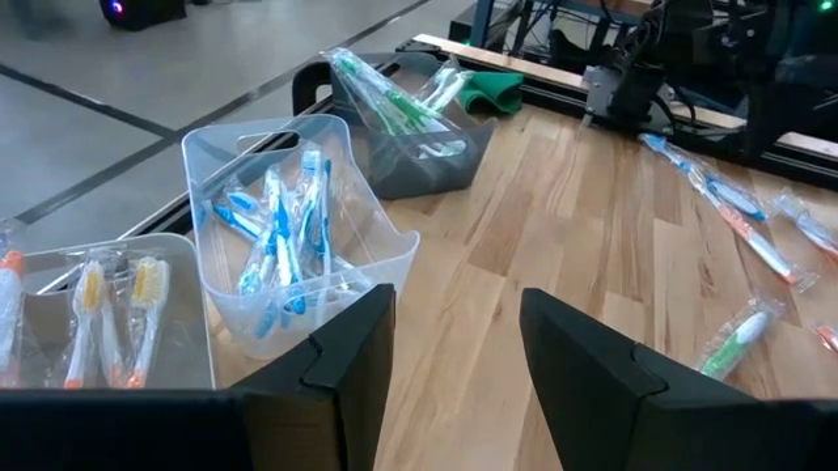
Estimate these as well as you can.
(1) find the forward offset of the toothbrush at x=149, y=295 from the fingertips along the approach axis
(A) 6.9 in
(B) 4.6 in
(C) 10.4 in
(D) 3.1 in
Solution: B
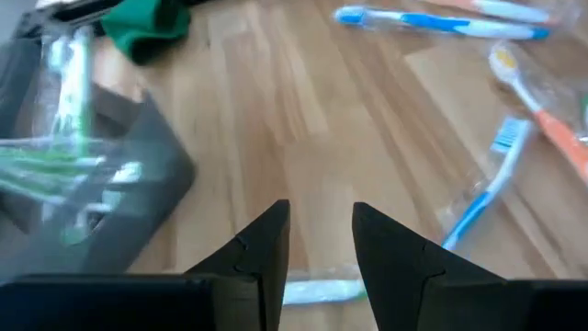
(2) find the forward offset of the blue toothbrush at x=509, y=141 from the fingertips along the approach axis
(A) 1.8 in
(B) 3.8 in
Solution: B
